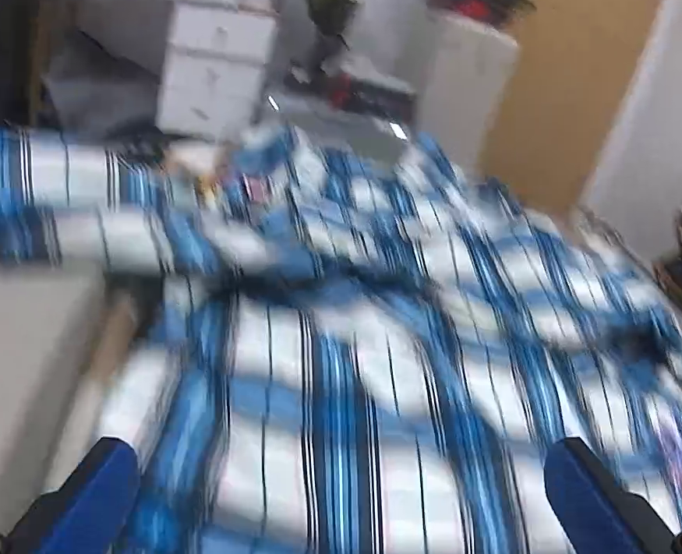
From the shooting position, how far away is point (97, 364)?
0.227 m

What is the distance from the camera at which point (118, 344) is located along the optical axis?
24.5cm

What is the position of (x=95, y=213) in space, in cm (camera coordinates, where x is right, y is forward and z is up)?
(-14.1, 25.2, 3.8)

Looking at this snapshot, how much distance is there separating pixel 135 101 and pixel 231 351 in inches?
61.28

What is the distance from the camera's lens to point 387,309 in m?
0.376

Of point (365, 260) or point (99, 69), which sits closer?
point (365, 260)

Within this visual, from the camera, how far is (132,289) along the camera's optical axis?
268 millimetres

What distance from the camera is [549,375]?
361 millimetres

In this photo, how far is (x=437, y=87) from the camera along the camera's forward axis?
5.108ft

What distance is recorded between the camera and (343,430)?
0.261m

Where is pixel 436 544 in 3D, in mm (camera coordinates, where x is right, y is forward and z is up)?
(48, 211, -132)

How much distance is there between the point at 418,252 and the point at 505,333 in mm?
128

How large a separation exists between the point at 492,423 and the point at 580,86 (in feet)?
7.717

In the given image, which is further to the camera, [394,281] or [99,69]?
[99,69]

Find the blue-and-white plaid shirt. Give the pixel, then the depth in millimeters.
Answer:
(341, 439), 255 millimeters

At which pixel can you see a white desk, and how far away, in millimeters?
[185, 19], 1336 millimeters

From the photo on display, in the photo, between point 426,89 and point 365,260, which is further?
point 426,89

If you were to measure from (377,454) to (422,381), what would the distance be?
7.6 centimetres

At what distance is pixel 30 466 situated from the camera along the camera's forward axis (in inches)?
5.53

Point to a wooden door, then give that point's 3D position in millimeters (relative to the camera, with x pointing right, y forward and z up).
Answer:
(590, 11), at (1207, 1870, 1317)
